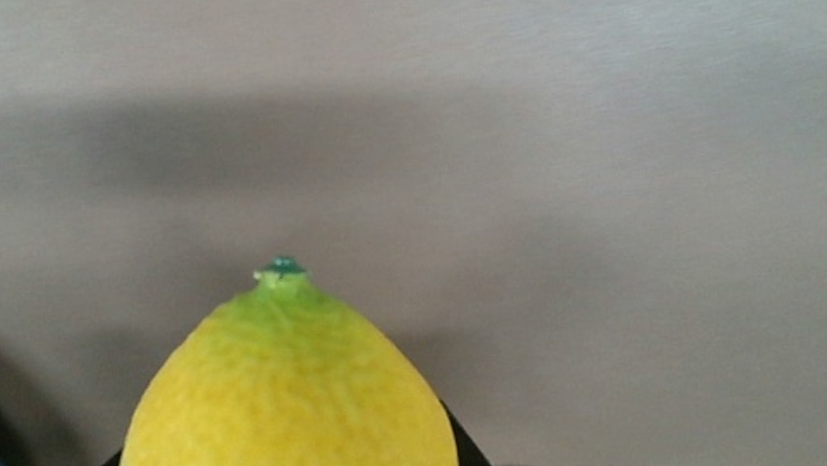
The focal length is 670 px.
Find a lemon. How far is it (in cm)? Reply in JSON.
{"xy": [291, 458], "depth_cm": 9.5}
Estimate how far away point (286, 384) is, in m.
0.104
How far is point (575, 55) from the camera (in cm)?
19.3
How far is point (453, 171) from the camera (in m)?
0.203
